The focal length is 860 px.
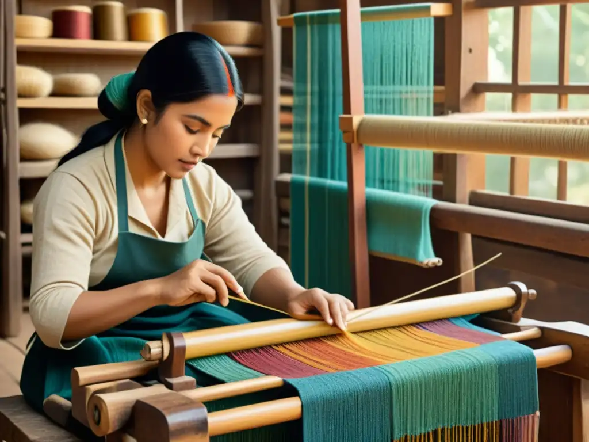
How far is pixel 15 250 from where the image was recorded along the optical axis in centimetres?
369

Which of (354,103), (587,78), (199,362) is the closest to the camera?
(199,362)

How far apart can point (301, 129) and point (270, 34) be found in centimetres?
107

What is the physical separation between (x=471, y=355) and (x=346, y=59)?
1.55m

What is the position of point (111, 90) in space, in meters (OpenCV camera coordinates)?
(-0.35, -0.25, 1.66)

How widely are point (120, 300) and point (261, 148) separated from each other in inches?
115

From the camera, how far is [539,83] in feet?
8.93

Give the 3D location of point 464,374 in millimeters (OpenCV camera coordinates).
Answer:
(274, 248, 1385)

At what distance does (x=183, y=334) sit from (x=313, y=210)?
1830 millimetres

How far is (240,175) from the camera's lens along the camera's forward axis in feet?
14.9

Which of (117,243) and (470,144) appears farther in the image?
(470,144)

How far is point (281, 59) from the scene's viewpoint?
438cm

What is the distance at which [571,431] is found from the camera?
1604 millimetres

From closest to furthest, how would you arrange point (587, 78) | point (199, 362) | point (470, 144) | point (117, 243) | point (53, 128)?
1. point (199, 362)
2. point (117, 243)
3. point (470, 144)
4. point (53, 128)
5. point (587, 78)

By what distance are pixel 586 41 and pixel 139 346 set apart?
6.30m

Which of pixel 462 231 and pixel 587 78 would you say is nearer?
pixel 462 231

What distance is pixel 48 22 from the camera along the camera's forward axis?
149 inches

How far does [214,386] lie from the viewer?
4.07ft

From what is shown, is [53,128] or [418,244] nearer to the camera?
[418,244]

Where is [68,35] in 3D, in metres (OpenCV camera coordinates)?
(-1.01, -0.82, 3.82)

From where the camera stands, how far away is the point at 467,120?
241 cm

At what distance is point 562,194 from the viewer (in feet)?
8.85

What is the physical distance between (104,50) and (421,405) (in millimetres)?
2959
